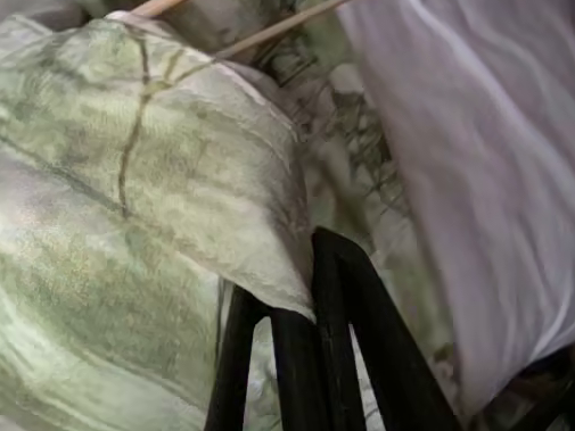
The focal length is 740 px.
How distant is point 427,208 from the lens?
528 millimetres

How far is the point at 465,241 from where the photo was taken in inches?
21.41

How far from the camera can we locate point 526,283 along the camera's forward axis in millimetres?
586

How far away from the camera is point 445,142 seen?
55.0 cm

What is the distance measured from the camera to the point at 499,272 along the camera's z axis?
56.3cm

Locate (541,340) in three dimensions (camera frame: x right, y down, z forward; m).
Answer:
(0.205, 0.103, 0.611)

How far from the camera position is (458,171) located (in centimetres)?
55.3

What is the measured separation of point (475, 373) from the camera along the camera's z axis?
1.780 ft

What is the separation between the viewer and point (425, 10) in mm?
557

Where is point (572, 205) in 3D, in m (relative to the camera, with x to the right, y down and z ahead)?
(0.229, -0.007, 0.623)

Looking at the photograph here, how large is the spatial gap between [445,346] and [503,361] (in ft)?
0.282

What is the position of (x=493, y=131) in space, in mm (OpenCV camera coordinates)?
(152, -62, 577)

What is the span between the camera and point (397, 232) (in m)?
0.495
